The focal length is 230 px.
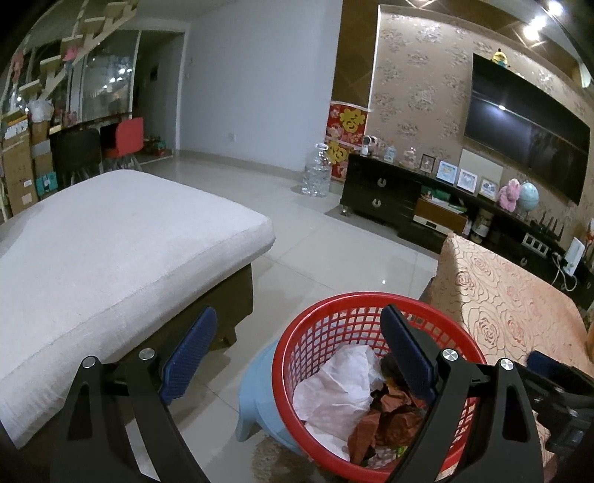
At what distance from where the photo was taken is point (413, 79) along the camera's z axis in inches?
48.70

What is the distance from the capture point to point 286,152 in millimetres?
2122

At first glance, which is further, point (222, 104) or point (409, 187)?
point (222, 104)

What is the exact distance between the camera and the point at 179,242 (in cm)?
34.4

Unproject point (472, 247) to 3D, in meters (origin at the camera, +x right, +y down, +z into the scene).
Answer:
(0.523, 0.001, 0.541)

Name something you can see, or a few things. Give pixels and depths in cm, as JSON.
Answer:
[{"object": "blue stool", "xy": [256, 401], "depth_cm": 28.0}, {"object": "white cushion", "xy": [111, 242], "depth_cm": 30.7}, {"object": "red basket", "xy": [327, 308], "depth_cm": 23.6}, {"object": "dark cabinet", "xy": [379, 193], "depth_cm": 137.9}]

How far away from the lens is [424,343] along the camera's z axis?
0.252 ft

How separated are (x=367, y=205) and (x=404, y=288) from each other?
656 mm

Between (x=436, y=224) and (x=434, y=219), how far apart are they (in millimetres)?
39

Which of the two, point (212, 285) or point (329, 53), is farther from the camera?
point (329, 53)

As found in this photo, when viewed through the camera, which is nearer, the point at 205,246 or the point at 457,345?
the point at 457,345

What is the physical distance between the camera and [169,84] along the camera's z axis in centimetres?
247.8

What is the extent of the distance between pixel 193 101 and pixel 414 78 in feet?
8.827

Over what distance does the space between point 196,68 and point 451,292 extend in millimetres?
3505

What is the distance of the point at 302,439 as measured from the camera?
0.108 meters

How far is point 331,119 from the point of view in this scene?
172.0cm

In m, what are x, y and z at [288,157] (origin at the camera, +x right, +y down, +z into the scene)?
(-0.084, -0.881, 2.137)

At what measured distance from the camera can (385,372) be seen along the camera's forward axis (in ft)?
0.748
